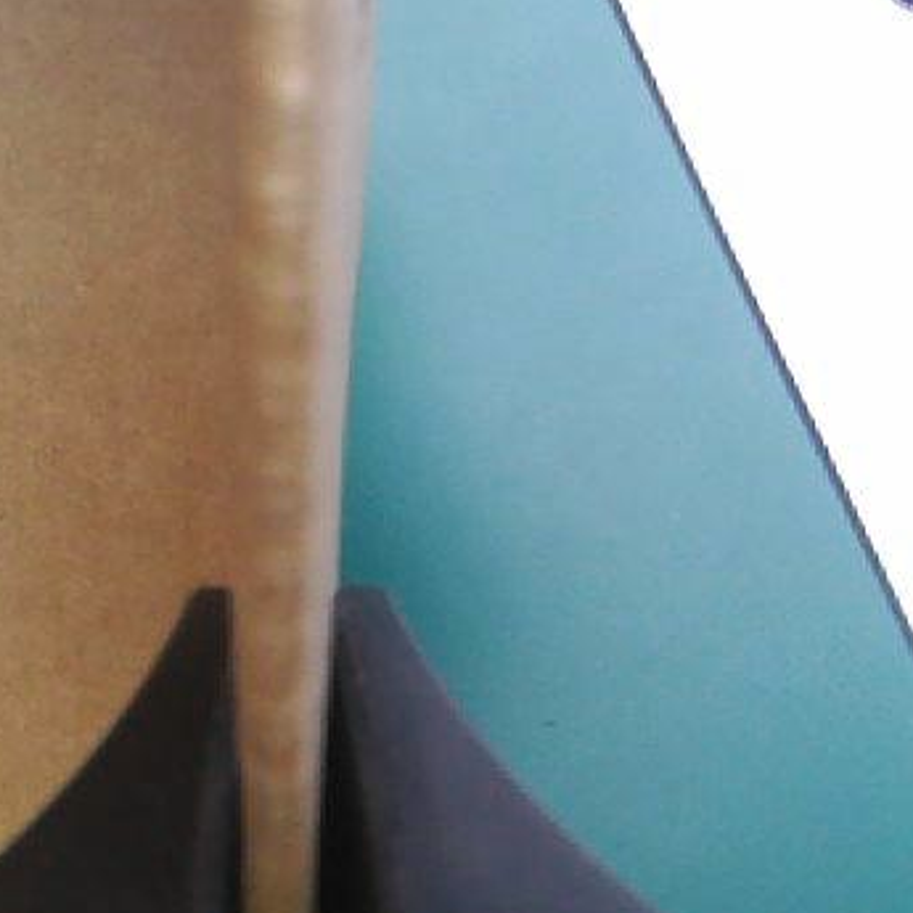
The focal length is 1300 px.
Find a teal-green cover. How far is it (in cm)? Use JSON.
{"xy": [599, 509], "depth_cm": 29.1}
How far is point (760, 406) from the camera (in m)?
0.291
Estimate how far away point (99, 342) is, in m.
0.178
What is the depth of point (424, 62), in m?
0.302
